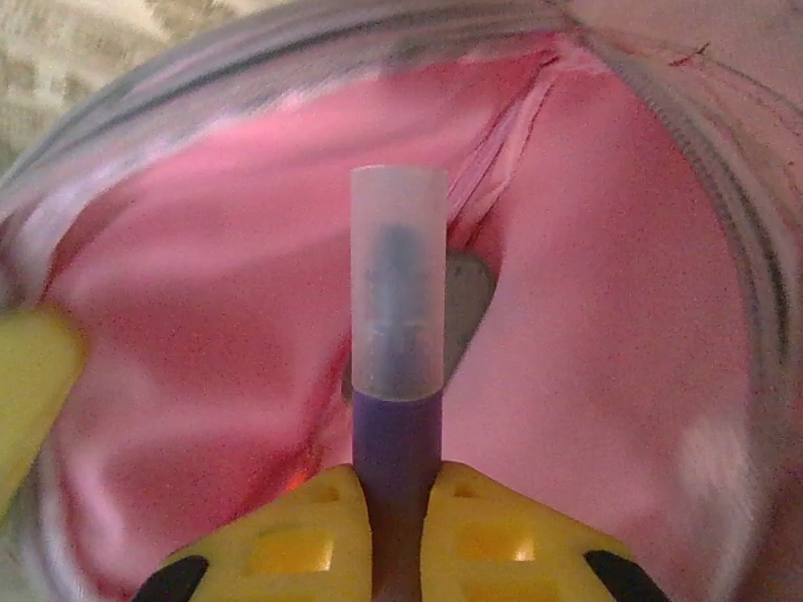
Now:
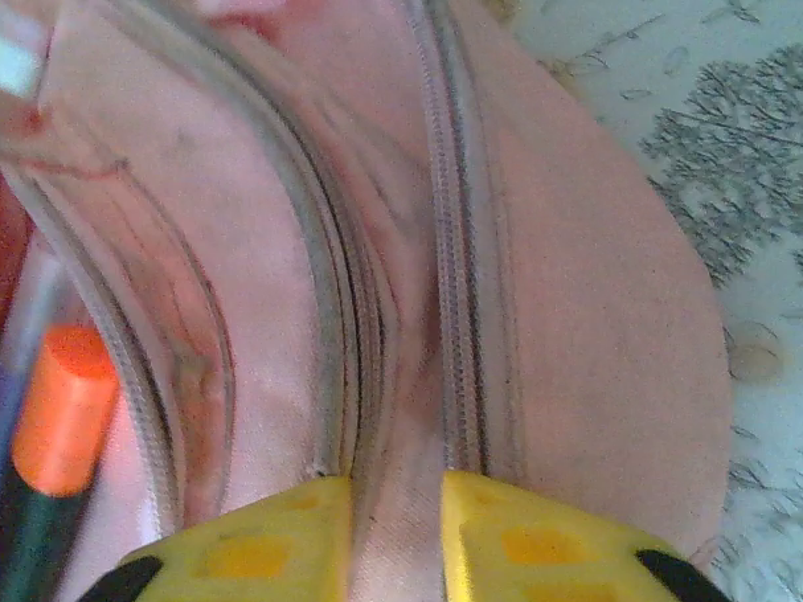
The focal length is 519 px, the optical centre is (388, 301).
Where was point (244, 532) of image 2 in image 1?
on the gripper
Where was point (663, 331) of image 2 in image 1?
out of view
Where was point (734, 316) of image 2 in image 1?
out of view
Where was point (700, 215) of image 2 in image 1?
out of view
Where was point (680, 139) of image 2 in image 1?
out of view
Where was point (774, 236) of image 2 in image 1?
out of view
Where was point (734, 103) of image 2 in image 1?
out of view
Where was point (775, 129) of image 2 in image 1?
out of view
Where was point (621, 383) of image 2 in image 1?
out of view
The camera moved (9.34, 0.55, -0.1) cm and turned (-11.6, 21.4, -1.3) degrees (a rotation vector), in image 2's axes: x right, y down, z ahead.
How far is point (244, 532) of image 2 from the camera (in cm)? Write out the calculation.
Match in image 1: it moves with the camera, so can't triangulate
Depth by eye ≈ 7.1 cm
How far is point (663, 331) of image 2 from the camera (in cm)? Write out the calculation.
Match in image 1: out of view, so can't triangulate
Depth by eye ≈ 11.6 cm
